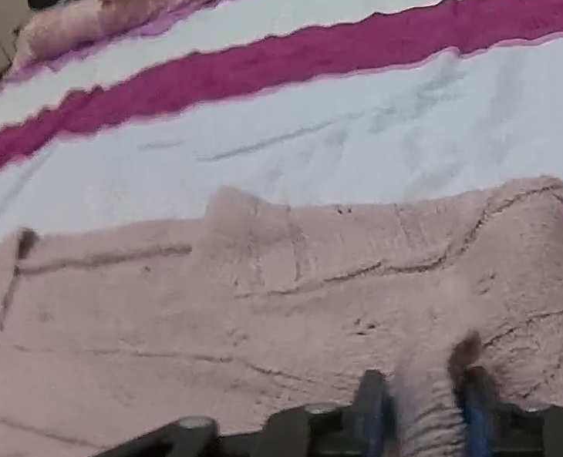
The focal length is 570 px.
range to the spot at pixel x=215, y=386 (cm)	17.8
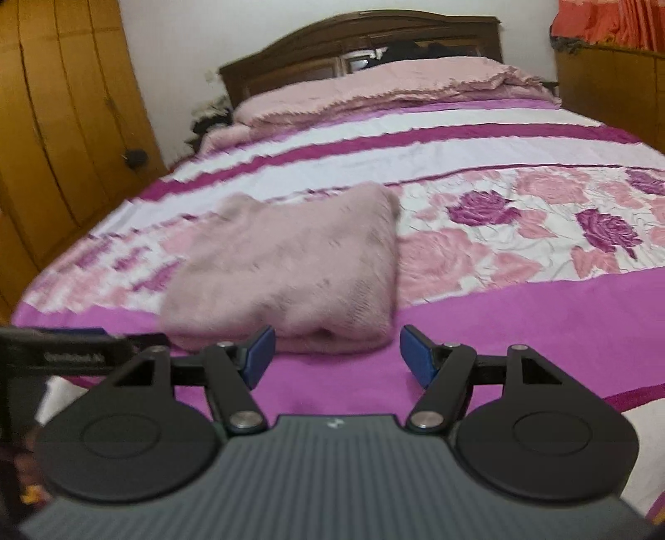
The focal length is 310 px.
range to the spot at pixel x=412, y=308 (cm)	23.5
